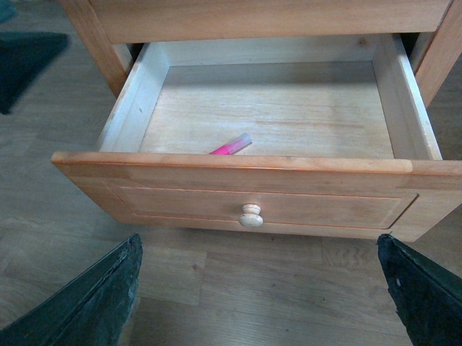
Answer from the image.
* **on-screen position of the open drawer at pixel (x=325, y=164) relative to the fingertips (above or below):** above
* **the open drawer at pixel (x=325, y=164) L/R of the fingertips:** right
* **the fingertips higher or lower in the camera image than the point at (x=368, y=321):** higher
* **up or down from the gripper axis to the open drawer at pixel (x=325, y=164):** down
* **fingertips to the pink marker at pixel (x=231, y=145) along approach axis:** 26.9 cm
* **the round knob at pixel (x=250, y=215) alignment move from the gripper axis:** right by 1.1 cm / down by 10.9 cm
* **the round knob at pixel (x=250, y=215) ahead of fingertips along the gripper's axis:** 15.5 cm
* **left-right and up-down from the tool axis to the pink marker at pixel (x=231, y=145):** left by 0.9 cm / down by 8.4 cm
